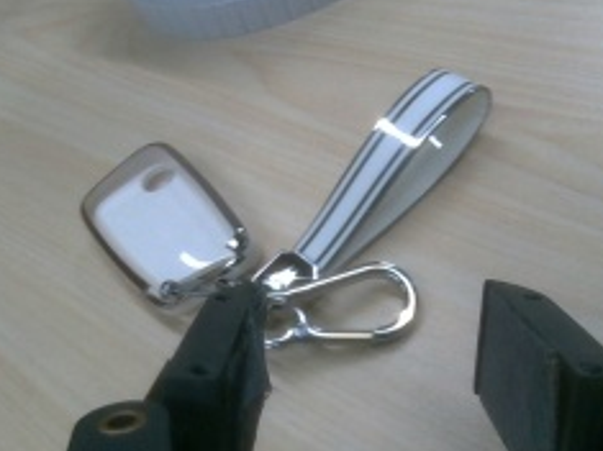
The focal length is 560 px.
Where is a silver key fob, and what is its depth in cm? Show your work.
Position in the image: (170, 231)
Edge pixels: (123, 269), (215, 191)
Apparent span = √((215 - 123)² + (269 - 191)²) = 121 px
Real span ≈ 3.8 cm
Distance from the camera = focal length · real span / apparent span = 560 · 3.8 / 121 = 17.6 cm
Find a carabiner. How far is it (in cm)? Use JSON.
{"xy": [283, 298], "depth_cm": 15.3}
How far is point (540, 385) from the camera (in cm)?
7.7
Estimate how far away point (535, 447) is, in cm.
7.8
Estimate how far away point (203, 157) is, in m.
0.21
